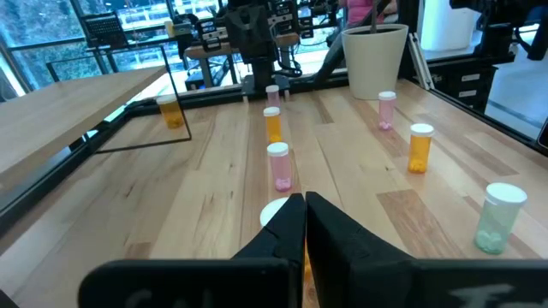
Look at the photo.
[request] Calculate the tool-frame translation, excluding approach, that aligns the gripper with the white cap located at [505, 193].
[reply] Right 17.6 centimetres, down 4.9 centimetres.
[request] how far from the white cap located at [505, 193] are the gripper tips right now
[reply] 21.0 centimetres.
